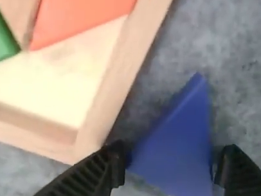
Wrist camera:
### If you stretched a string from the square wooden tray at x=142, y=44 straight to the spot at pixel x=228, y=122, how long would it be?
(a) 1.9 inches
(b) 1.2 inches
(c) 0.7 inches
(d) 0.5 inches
(a) 1.9 inches

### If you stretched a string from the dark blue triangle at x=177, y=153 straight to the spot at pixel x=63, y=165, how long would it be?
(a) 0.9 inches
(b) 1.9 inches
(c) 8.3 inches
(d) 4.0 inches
(b) 1.9 inches

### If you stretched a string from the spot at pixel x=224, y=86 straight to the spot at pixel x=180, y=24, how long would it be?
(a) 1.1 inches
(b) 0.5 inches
(a) 1.1 inches

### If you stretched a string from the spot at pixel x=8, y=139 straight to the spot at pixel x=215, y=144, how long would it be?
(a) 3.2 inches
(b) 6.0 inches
(a) 3.2 inches

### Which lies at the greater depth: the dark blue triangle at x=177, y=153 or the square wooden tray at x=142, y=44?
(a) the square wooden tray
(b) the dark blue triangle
(b) the dark blue triangle

